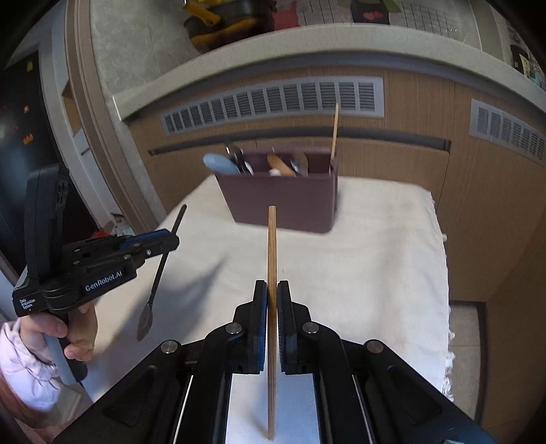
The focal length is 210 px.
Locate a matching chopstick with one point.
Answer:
(334, 131)

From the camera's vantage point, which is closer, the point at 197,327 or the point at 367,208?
the point at 197,327

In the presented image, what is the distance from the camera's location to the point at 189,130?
0.501m

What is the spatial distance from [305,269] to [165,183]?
25.63 inches

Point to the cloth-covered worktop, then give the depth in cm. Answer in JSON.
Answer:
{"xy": [375, 256], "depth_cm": 26.1}

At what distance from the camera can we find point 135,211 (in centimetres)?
67.9

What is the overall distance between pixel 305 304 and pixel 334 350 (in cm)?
17.7

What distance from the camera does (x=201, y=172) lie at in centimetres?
59.5

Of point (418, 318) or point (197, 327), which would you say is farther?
point (197, 327)

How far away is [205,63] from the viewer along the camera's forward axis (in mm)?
332

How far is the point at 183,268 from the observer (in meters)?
0.315

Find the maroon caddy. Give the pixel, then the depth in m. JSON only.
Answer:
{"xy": [283, 201], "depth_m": 0.299}

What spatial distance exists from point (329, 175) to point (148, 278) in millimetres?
325

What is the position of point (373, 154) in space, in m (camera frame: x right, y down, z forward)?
(0.209, -0.158, 0.374)

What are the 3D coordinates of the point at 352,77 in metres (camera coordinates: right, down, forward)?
(0.148, -0.283, 0.287)

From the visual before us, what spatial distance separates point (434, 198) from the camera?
36.5 centimetres

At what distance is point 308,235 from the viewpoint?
0.322 meters

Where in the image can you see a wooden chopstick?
[272,273]

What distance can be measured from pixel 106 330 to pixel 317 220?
384 millimetres

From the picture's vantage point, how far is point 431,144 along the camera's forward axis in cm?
30.4
